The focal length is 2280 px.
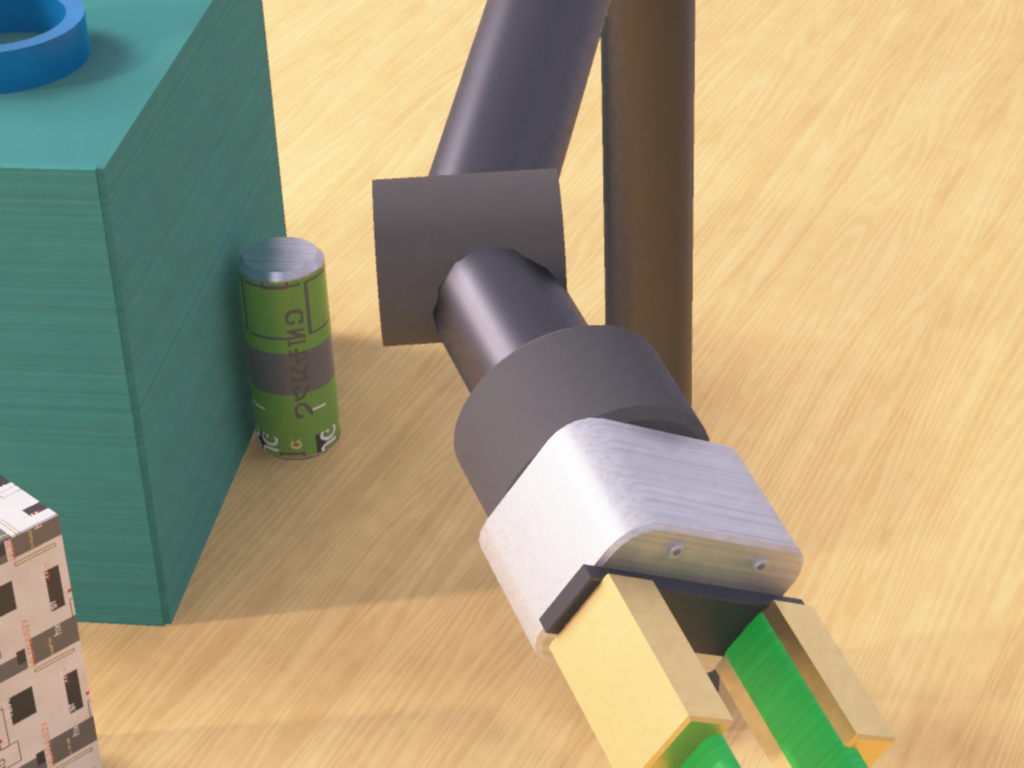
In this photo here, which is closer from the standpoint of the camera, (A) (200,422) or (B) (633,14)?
(B) (633,14)

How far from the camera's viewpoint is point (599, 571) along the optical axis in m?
0.615

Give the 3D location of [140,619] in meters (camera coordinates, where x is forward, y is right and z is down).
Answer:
(1.286, -0.209, 0.133)

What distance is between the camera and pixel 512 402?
66.4cm

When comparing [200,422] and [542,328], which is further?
[200,422]

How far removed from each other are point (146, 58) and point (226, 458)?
265 mm

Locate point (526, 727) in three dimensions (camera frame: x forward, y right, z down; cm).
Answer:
(119.9, 0.8, 18.0)

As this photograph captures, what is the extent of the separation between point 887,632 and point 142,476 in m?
0.416

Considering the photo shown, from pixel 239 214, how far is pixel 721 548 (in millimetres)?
812

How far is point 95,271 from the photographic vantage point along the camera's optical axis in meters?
1.168

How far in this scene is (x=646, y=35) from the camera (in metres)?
0.985

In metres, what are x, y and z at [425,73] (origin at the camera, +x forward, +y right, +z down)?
(1.924, -0.073, -0.262)

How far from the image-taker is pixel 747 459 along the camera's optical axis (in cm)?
140.7

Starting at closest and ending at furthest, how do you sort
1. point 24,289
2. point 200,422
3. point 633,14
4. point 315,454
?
1. point 633,14
2. point 24,289
3. point 200,422
4. point 315,454

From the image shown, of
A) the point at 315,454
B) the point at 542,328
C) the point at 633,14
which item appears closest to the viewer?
the point at 542,328

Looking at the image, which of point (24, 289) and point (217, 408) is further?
point (217, 408)

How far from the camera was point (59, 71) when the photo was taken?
48.52 inches

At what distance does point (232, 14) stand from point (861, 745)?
0.851 metres

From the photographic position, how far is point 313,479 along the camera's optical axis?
140.7 cm

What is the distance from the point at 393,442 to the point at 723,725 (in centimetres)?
86.3

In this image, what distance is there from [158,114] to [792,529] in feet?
1.438

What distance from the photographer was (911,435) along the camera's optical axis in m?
1.422

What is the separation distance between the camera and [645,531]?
24.23 inches
